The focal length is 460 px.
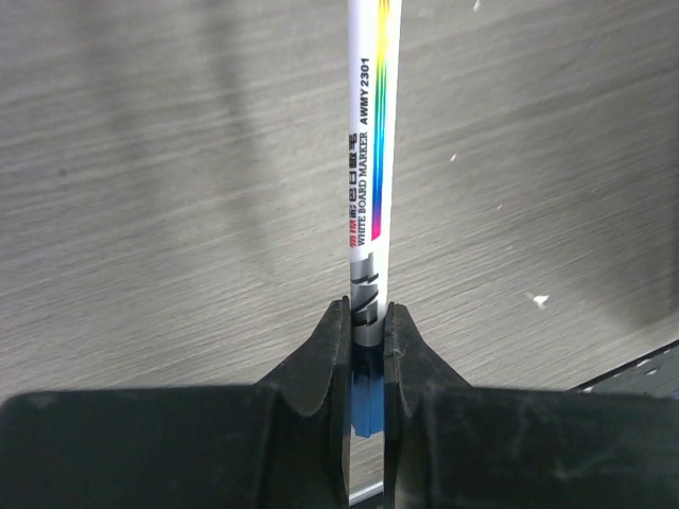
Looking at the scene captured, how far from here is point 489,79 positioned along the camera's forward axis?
23.1 centimetres

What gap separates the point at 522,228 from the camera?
0.275 metres

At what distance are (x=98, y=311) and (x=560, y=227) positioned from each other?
26.7cm

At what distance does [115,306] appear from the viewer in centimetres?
23.1

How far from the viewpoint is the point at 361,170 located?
0.345ft

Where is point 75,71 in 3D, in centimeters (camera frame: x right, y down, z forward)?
(-10.4, -7.2, 18.8)

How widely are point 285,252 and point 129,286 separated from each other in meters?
0.076

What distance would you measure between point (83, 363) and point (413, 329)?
19.7 cm

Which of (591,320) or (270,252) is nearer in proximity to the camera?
(270,252)

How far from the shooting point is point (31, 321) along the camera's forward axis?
0.224m

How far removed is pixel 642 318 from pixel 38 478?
1.326ft

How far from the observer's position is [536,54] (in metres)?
0.232

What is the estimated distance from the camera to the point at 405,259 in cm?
26.3

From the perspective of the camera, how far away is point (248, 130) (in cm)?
21.3

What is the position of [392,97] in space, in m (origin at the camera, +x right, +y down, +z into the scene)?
(0.012, -0.035, 0.100)

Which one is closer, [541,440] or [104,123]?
[541,440]

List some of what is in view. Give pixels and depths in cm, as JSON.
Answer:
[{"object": "marker", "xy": [372, 138], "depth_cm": 10.2}]

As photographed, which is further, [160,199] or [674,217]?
[674,217]
